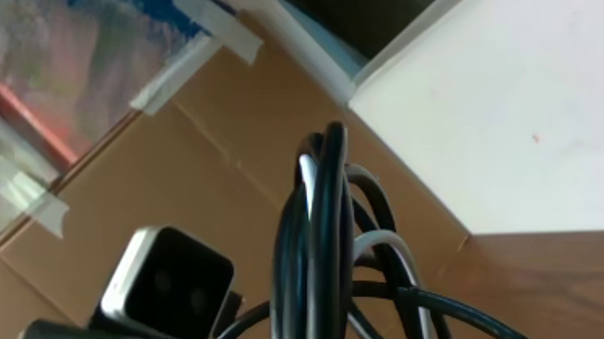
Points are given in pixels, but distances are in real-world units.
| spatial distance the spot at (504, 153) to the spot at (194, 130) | 511 mm |
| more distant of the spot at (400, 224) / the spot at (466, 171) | The spot at (400, 224) |
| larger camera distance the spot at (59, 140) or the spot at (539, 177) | The spot at (59, 140) |
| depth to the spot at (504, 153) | 747 mm |
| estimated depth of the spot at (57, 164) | 880 mm |
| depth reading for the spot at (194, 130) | 932 mm |
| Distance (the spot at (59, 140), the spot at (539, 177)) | 755 mm |
